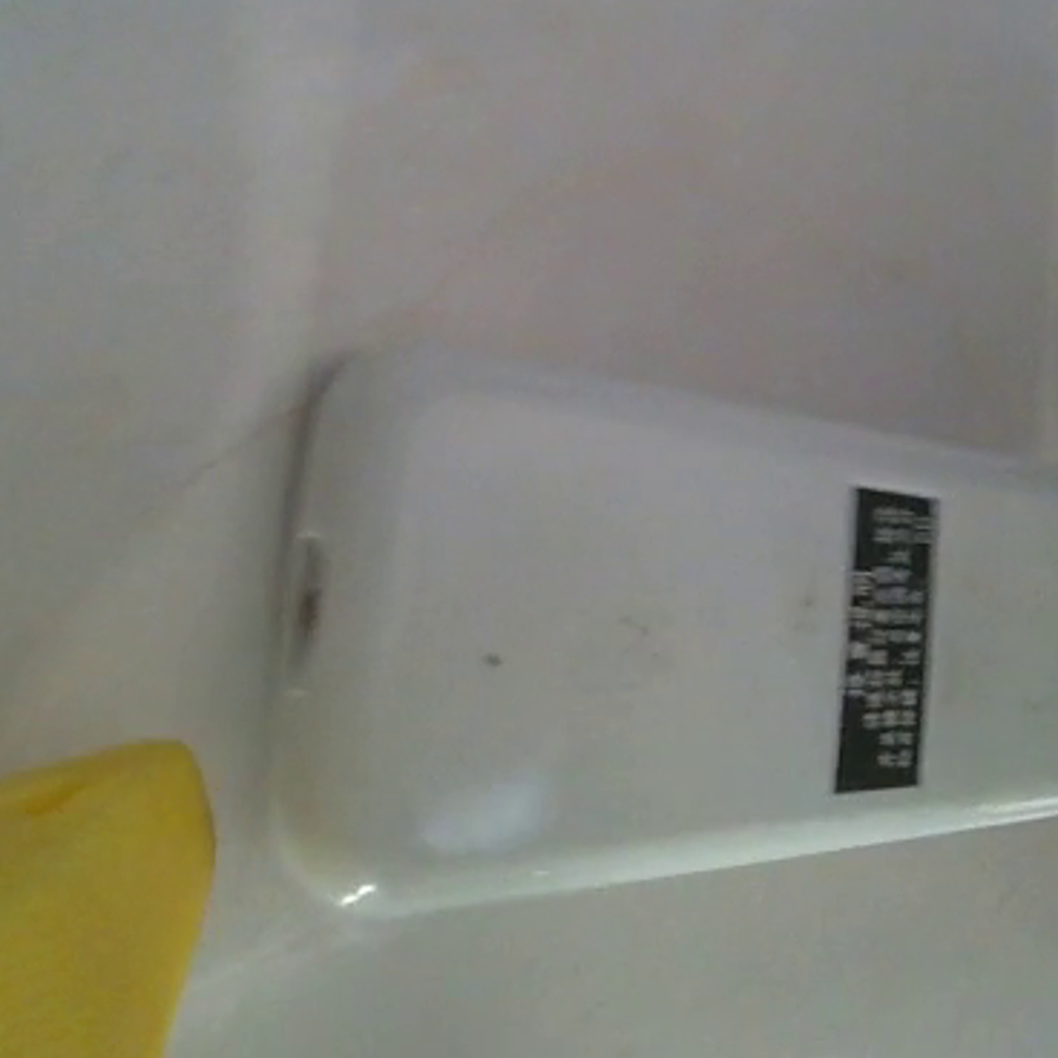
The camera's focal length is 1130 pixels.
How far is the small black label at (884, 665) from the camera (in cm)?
14.1
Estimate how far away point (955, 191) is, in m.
0.19
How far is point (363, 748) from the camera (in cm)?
9.8
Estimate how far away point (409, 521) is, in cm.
10.1
